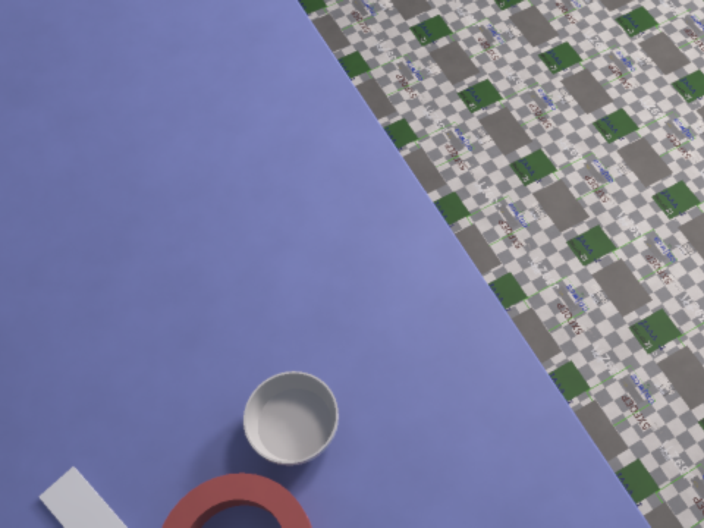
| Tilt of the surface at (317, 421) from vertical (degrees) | 90 |
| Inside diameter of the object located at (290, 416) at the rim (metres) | 0.07 |
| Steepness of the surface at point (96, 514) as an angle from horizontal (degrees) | 0 |
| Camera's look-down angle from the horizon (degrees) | 64 |
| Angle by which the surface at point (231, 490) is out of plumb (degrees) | 90 |
